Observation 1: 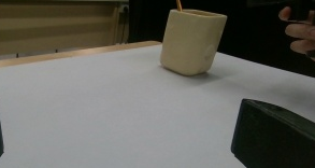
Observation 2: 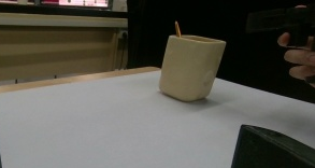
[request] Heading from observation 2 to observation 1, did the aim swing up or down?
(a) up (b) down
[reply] (b)
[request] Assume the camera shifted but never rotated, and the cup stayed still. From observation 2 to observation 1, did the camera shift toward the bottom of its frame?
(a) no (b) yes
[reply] (b)
